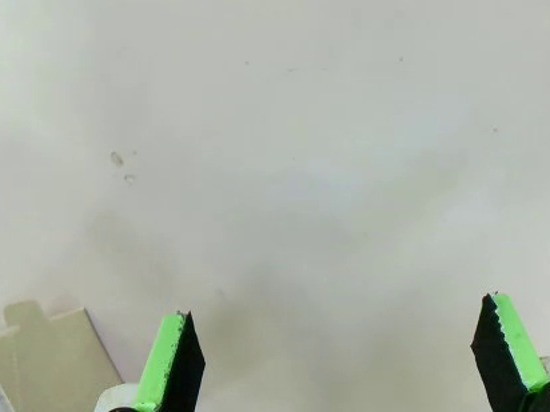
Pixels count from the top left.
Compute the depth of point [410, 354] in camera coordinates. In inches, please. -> Roughly 8.9 in.
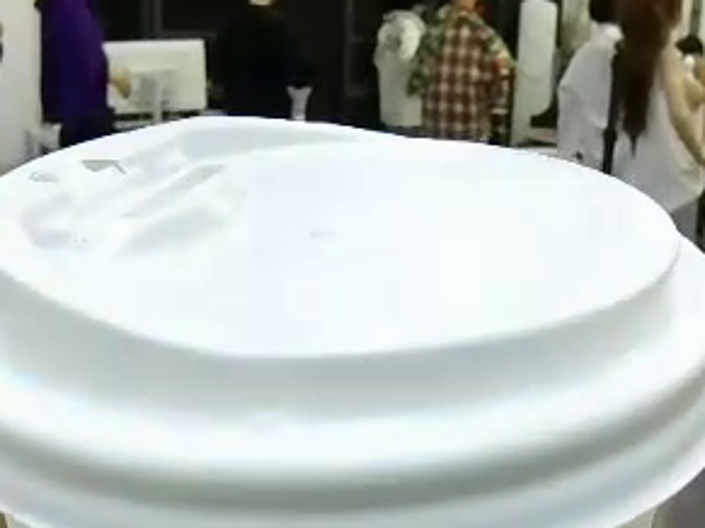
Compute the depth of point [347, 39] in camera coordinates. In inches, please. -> Roughly 287.4 in.
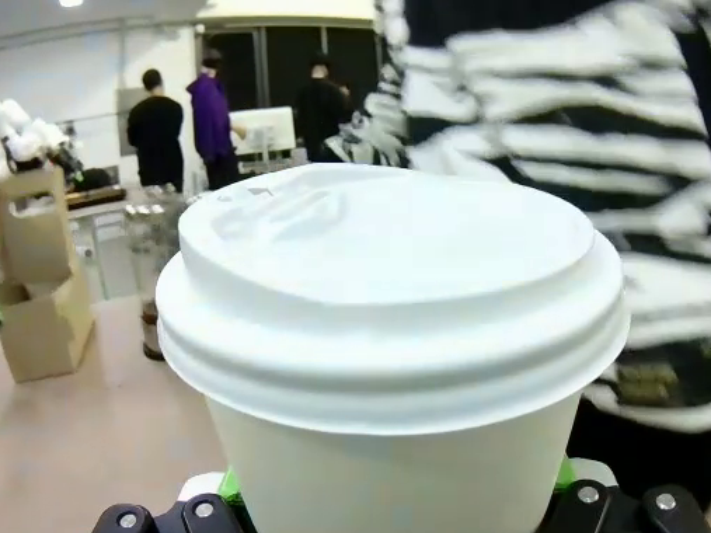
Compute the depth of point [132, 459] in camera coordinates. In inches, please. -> Roughly 14.3 in.
